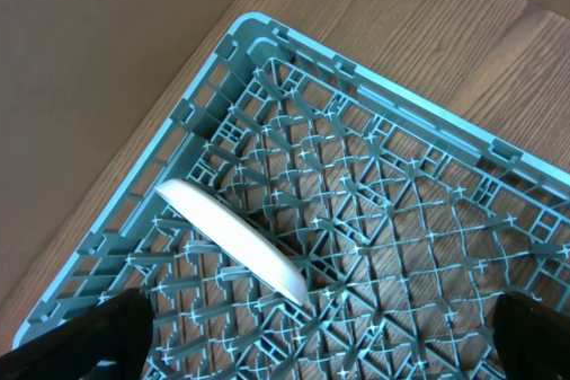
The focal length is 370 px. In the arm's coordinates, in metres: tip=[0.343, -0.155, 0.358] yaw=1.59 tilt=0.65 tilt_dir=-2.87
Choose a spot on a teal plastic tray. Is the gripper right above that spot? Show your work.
Teal plastic tray: at (421, 218)
Where the gripper would land: (379, 262)
Gap right in the image ≈ 0.052 m
Gap up in the image ≈ 0.053 m
Image right, in the arm's axes = (cos(yaw), sin(yaw)) = (cos(1.59), sin(1.59)) = (-0.019, 1.000)
Image up, in the arm's axes = (-sin(yaw), cos(yaw)) = (-1.000, -0.019)
Move = gap right × image right + gap up × image up = 0.052 × (-0.019, 1.000) + 0.053 × (-1.000, -0.019) = (-0.054, 0.051) m
Goal = tip + move = (0.343, -0.155) + (-0.054, 0.051) = (0.289, -0.104) m
Distance to move = √((-0.054)² + 0.051²) = 0.074 m
Lined up (within 0.02 m)? 0.074 ≥ 0.02, so no
